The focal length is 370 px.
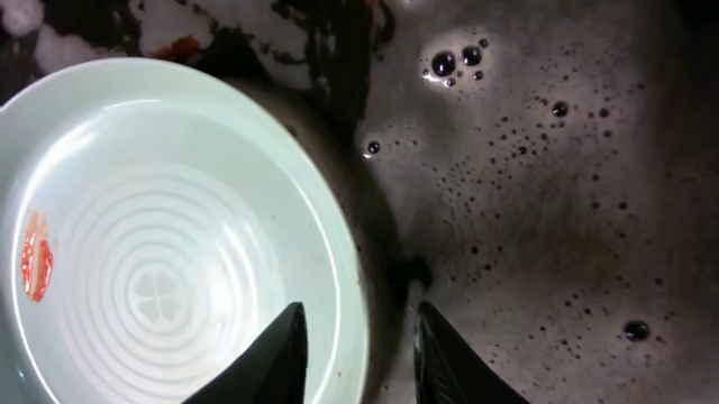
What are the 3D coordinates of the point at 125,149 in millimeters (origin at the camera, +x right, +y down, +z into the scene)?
(-93, -20, 145)

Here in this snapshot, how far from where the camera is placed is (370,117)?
130mm

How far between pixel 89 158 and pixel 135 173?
2.2 cm

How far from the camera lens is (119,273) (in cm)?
15.1

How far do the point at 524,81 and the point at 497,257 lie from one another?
0.194 feet

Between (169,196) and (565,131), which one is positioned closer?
(565,131)

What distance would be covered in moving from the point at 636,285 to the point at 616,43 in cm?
7.7

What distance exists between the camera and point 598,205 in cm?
11.7

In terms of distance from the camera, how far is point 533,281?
122mm

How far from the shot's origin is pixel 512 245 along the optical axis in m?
0.122

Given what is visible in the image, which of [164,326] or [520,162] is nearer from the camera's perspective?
[520,162]

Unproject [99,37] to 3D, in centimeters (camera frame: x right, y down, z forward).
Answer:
(-10.8, -6.8, 15.1)

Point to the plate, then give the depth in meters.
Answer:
(170,258), 0.147 meters

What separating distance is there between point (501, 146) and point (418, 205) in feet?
0.112

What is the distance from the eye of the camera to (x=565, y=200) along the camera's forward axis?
11.8cm

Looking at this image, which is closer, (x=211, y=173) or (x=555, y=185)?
(x=555, y=185)

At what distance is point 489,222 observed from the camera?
0.405ft

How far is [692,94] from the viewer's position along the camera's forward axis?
0.109 meters
